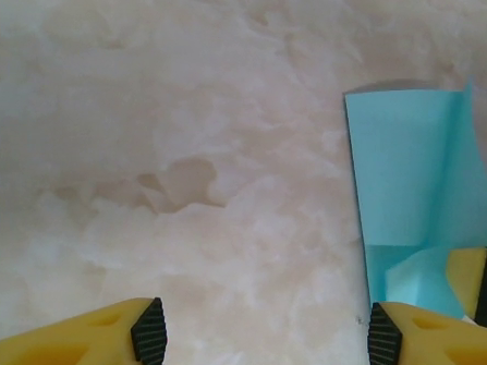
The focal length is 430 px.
Along the gripper's pointing direction, would the creased turquoise-blue paper at 425,189 lie beyond a 11 inches advance?
Answer:
No.
For alignment with the creased turquoise-blue paper at 425,189, is a left correction of the hand required?
Answer:
No.
